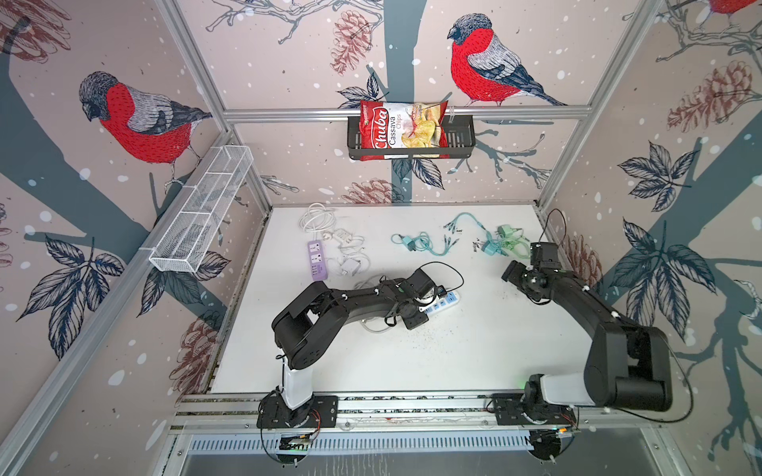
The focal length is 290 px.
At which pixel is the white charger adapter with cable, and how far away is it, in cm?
(354, 260), 103.4 cm
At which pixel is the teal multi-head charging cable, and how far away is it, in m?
(451, 226), 1.163 m
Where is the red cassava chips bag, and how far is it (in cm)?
(383, 124), 90.7 cm
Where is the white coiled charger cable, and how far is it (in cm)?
(321, 219), 118.7 cm
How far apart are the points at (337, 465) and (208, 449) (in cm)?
31.6
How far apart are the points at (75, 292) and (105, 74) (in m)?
0.438
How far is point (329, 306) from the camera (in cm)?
52.4
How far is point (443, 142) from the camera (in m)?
0.938
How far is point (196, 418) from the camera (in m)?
0.744
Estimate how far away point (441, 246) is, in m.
1.106
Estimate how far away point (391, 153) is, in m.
0.919
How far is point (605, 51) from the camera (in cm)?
84.6
